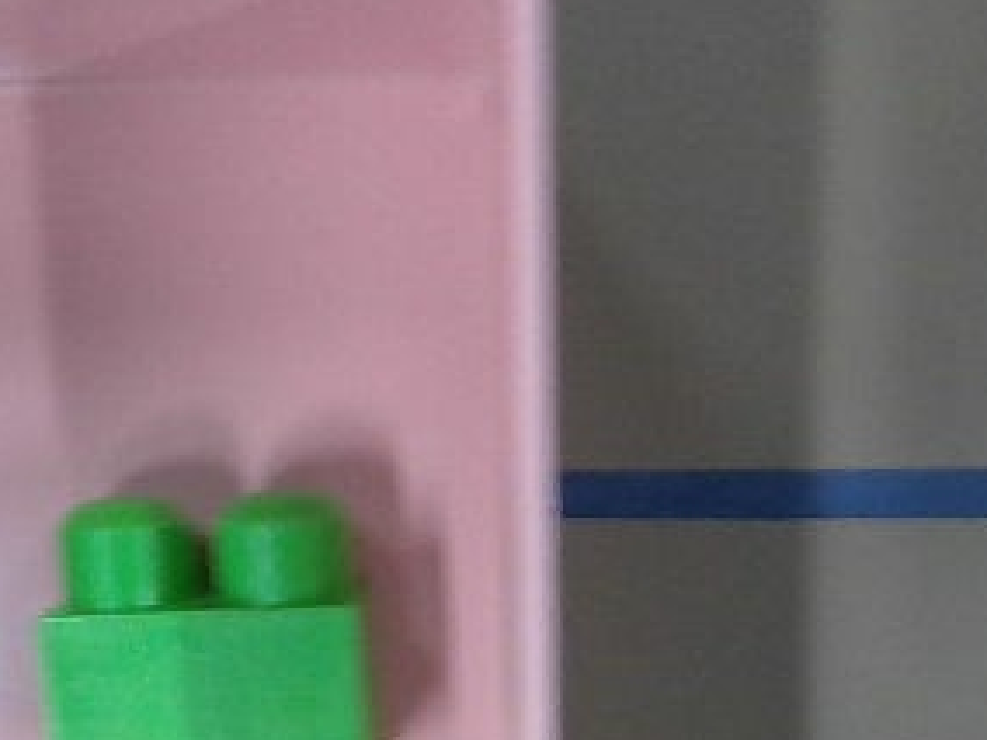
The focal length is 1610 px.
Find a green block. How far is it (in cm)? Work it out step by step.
Location: (203, 672)
Opposite edges: (43, 652), (363, 644)
Apparent size = sqrt((363 - 43)^2 + (652 - 644)^2) = 320 px
Real size ≈ 6.0 cm
Distance = focal length * real size / apparent size = 1610 * 6.0 / 320 = 30.2 cm
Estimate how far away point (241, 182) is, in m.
0.297
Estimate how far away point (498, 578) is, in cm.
30.1
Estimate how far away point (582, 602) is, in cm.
30.3
